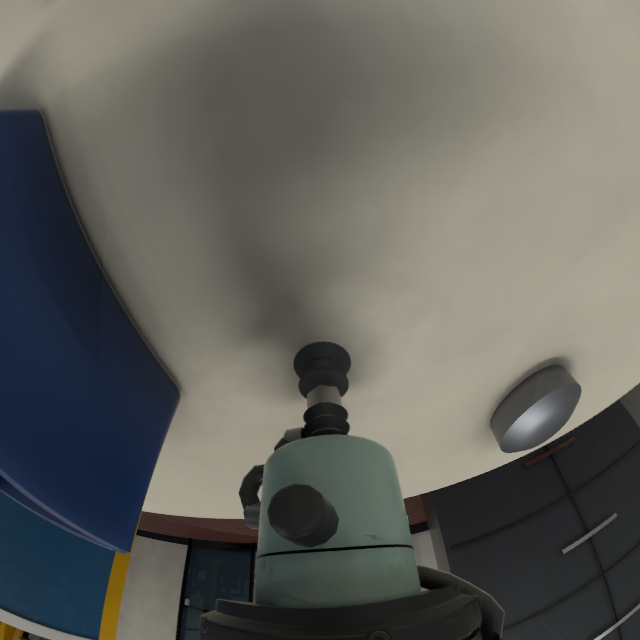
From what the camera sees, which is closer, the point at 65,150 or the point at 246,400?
the point at 65,150

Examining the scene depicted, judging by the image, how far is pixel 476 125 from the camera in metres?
0.07

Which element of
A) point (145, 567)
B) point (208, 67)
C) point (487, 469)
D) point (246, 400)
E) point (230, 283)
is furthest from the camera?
point (145, 567)

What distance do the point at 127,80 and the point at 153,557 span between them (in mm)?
5246

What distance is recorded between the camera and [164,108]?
0.204 feet

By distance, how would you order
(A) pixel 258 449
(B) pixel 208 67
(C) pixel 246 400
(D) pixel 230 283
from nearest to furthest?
(B) pixel 208 67 → (D) pixel 230 283 → (C) pixel 246 400 → (A) pixel 258 449

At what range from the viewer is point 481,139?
71 mm

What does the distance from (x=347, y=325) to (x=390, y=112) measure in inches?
3.11

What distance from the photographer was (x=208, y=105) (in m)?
0.06

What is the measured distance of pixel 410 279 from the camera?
10.0 cm

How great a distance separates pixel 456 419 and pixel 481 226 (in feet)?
0.38

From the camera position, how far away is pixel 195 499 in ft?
0.69

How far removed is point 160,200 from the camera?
0.260 ft

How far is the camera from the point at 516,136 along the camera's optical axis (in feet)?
0.23

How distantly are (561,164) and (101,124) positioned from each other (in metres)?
0.18

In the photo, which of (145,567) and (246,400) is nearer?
(246,400)

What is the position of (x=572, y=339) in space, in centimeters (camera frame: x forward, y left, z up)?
(12.2, -15.5, -1.2)

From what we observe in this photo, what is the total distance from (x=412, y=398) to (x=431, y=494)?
1.41 metres

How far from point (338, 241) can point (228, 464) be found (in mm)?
162

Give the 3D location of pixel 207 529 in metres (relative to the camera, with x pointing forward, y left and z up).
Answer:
(2.528, 1.362, -2.537)

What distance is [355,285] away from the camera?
10.0 centimetres

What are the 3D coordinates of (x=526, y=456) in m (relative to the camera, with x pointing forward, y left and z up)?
(1.083, -1.104, -0.730)

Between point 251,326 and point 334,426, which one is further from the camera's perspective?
point 251,326
